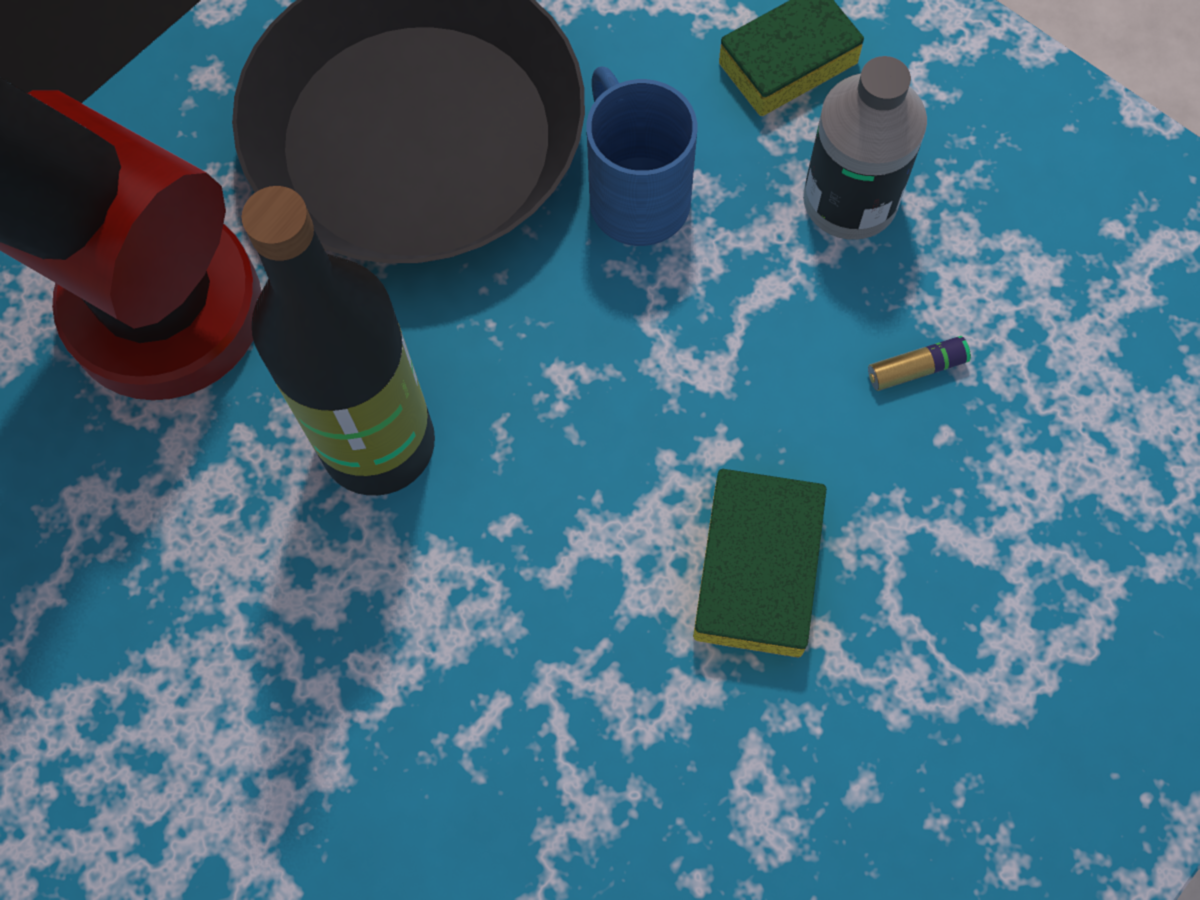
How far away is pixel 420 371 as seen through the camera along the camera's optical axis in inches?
38.37

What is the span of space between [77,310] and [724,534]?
445mm

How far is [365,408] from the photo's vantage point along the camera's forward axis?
813 mm

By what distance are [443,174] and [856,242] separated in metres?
0.290

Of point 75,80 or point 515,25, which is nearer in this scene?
point 515,25

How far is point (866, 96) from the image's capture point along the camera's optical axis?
0.882 meters

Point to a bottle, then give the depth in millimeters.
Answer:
[336,352], 757 millimeters

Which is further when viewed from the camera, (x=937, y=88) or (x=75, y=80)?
(x=75, y=80)

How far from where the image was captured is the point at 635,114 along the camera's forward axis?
972mm

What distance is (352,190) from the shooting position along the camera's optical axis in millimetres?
1018

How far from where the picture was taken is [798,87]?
1029 millimetres

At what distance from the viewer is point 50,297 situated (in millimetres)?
997

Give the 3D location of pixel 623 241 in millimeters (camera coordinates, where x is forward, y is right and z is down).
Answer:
(1002, 16, -143)

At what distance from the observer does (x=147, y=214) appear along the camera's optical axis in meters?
0.809

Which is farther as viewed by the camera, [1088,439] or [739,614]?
[1088,439]

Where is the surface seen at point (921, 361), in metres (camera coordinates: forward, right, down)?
(0.952, 0.209, -0.058)

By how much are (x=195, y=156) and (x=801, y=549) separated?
0.508 m

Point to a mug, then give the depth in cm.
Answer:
(639, 142), 100.5 cm

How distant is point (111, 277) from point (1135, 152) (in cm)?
68.9
